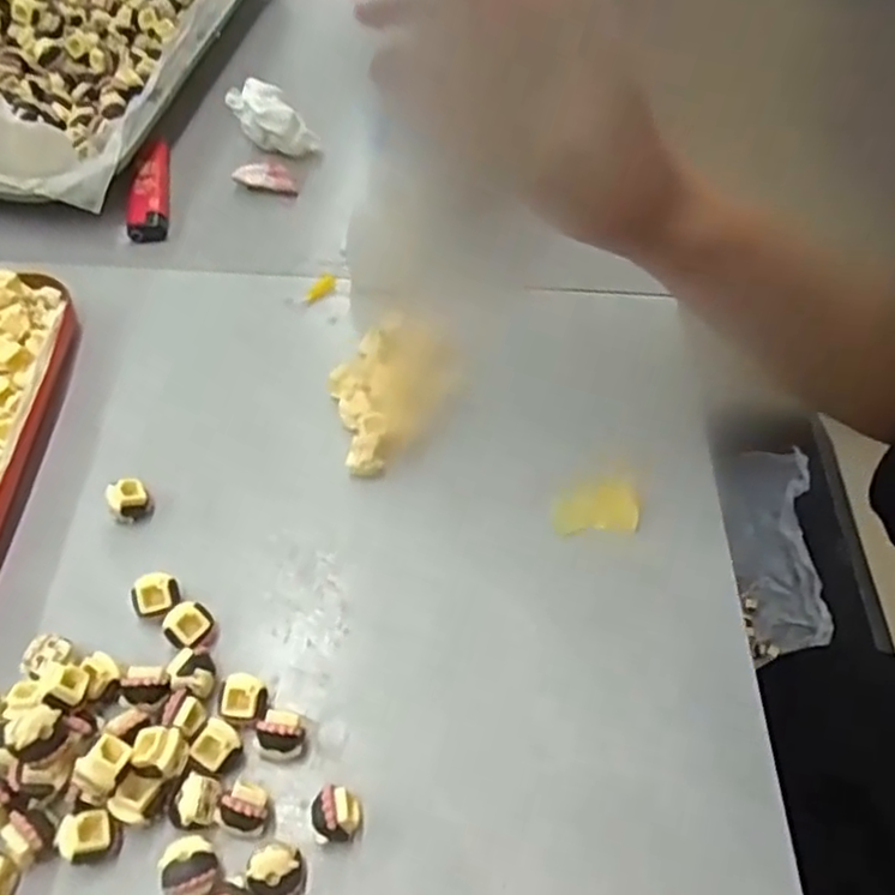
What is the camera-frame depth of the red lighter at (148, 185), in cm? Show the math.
Edge pixels: (151, 142), (149, 242)
True size across the view: about 5.5 cm
Apparent size = sqrt((151 - 149)^2 + (242 - 142)^2) = 100 px
Focal length: about 800 px
Distance from the camera = focal length * true size / apparent size = 800 * 5.5 / 100 = 44.0 cm
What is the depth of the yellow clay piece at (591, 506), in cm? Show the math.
Edge pixels: (554, 508), (640, 506)
True size across the view: about 3.6 cm
Apparent size = sqrt((640 - 554)^2 + (508 - 506)^2) = 86 px
Distance from the camera = focal length * true size / apparent size = 800 * 3.6 / 86 = 33.5 cm
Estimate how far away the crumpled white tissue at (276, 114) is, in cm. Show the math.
Edge pixels: (245, 79), (305, 156)
True size across the view: about 5.7 cm
Apparent size = sqrt((305 - 245)^2 + (156 - 79)^2) = 98 px
Distance from the camera = focal length * true size / apparent size = 800 * 5.7 / 98 = 46.5 cm
